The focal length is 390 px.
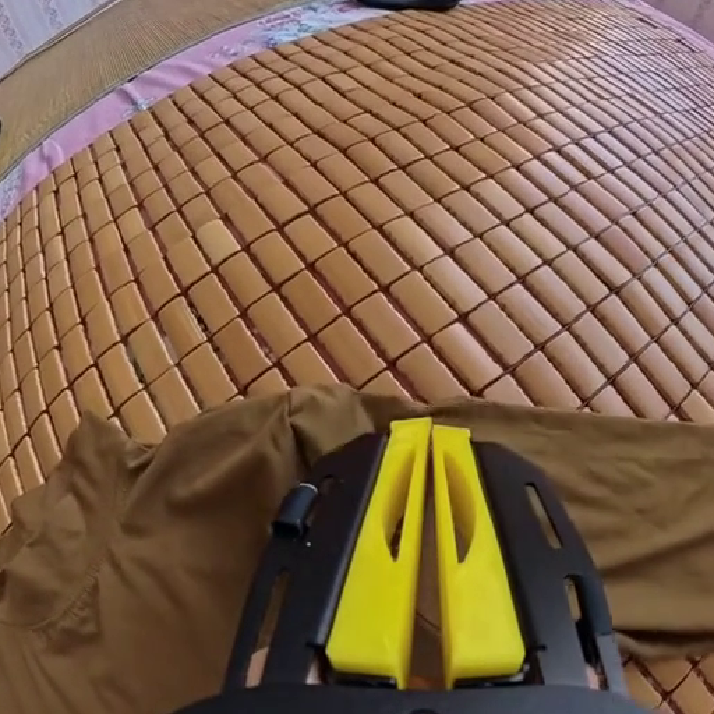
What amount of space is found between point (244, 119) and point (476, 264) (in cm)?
23.1

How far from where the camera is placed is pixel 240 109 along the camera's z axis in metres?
0.300

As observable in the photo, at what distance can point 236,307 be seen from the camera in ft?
0.703

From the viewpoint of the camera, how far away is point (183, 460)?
0.173 metres

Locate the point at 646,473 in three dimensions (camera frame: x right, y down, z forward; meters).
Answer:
(0.140, 0.054, 0.150)

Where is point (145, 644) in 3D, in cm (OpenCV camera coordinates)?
(-11.3, 13.3, 14.8)

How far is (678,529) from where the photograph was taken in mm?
135

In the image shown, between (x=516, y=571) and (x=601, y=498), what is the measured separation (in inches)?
4.78

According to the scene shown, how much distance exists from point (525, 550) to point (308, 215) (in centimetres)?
21.9

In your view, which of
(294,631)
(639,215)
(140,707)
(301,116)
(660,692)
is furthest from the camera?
(301,116)

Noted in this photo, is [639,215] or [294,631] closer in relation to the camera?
[294,631]

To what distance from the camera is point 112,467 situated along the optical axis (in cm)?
17.9

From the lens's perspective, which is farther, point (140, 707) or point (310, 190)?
point (310, 190)

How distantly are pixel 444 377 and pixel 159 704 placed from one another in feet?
0.731

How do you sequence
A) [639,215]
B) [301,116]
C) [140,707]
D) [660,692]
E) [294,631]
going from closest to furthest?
[294,631]
[660,692]
[140,707]
[639,215]
[301,116]

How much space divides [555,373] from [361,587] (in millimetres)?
155

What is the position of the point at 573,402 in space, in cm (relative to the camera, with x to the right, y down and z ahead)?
(10.6, 2.0, 17.2)

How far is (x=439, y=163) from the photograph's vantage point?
246 mm

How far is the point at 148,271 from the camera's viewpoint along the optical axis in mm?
236

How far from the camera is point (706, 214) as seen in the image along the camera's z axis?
0.217m

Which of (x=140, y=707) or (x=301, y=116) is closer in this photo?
(x=140, y=707)

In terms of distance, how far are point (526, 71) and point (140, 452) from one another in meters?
0.421

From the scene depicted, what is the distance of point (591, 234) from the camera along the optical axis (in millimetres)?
213
